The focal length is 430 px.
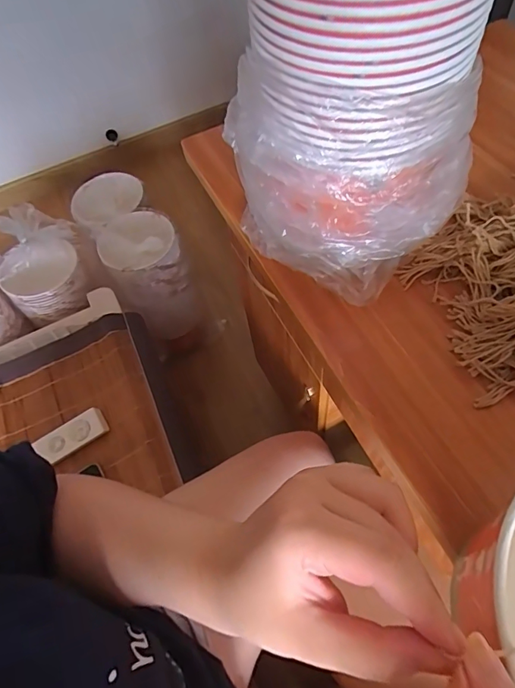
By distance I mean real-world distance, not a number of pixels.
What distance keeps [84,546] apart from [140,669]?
8.3 cm

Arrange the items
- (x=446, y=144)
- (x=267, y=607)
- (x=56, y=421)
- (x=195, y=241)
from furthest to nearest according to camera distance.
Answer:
(x=195, y=241), (x=56, y=421), (x=446, y=144), (x=267, y=607)

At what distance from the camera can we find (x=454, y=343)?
384 millimetres

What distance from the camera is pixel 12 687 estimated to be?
218 mm

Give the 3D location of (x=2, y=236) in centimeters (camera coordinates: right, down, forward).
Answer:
(-101.6, -43.2, 172.0)

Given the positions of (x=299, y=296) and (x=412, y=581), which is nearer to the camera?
(x=412, y=581)

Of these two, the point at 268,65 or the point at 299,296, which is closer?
the point at 268,65

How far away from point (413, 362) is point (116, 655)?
1.004ft

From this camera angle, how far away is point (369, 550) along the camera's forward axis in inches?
7.30

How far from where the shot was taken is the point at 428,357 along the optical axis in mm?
391

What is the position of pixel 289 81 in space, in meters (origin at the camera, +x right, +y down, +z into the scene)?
(0.021, -0.175, 0.278)

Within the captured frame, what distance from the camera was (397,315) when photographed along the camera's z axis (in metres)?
0.410

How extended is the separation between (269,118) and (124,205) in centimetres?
77.8

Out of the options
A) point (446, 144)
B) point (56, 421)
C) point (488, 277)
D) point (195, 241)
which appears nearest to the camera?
point (446, 144)

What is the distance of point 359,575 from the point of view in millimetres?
184

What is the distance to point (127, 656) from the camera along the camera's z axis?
27.4 cm

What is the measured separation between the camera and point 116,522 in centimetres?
32.0

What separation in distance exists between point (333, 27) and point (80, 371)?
69.4 cm

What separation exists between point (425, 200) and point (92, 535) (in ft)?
1.172

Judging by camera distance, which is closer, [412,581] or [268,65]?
[412,581]

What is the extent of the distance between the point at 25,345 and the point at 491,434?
80.7 centimetres

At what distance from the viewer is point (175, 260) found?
927 mm

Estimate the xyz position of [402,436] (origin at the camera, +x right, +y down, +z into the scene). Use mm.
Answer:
(120, 75, 360)
